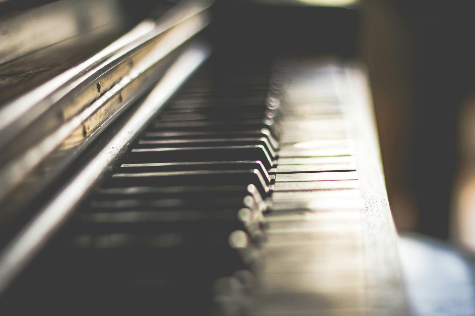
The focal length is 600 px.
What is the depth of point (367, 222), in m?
0.310
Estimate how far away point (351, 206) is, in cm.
32.4
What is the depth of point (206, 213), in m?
0.316
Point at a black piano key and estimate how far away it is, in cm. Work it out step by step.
Pixel: (190, 179)
Edge pixels: (103, 185), (262, 179)
Span in the image = sqrt((262 - 103)^2 + (185 - 179)^2) = 159 px
Actual span ≈ 9.3 cm
Depth = focal length * actual span / span in the image = 600 * 9.3 / 159 = 35.1 cm
